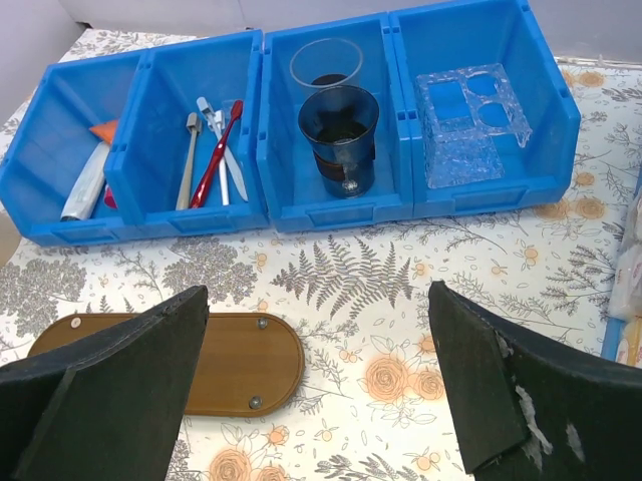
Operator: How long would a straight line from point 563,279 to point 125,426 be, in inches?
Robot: 16.7 in
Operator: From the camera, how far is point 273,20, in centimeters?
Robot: 64.7 cm
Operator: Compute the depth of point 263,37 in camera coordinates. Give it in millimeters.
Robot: 489 mm
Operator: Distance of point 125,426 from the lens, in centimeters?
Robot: 8.8 cm
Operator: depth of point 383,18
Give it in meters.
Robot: 0.459 m
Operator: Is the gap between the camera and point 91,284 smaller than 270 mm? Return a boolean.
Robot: false
